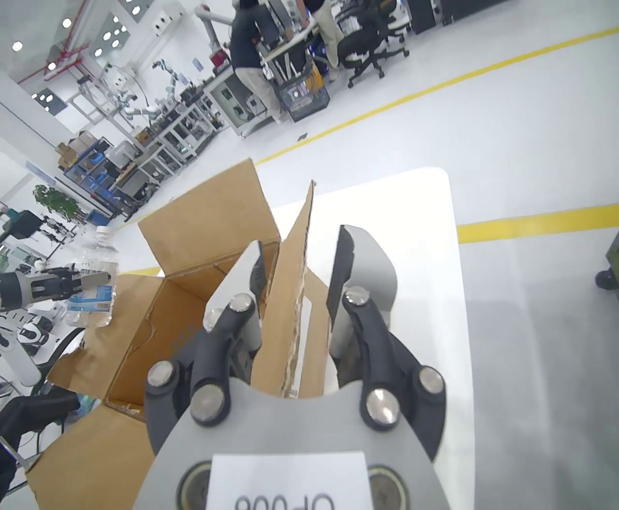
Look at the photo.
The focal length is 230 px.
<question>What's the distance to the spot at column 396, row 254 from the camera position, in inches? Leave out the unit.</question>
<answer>15.7</answer>
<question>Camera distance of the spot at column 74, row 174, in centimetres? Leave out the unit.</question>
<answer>453.2</answer>
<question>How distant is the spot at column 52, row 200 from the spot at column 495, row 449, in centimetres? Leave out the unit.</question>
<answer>725.8</answer>
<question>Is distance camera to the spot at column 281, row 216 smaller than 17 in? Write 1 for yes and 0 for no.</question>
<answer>0</answer>
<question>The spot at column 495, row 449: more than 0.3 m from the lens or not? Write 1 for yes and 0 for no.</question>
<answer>1</answer>
